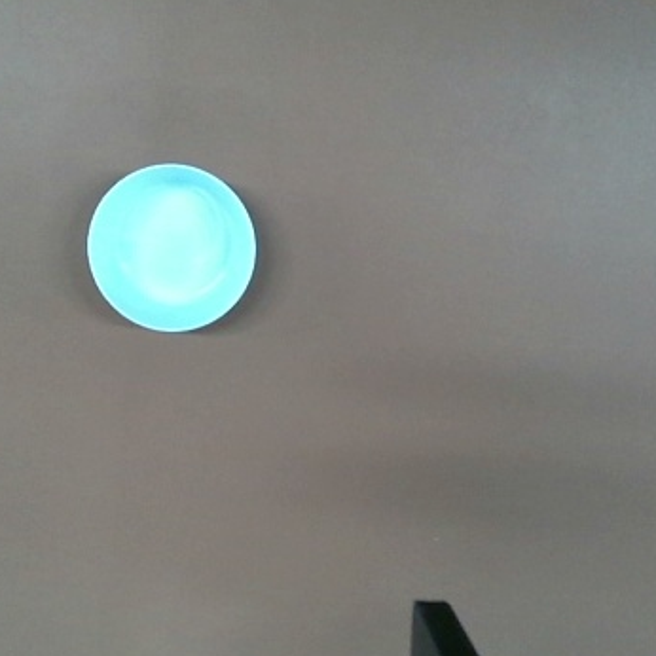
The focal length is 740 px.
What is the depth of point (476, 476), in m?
0.621
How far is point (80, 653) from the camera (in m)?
0.649
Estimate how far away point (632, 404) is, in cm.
61.1
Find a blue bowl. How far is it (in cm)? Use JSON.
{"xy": [173, 234], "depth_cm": 56.2}
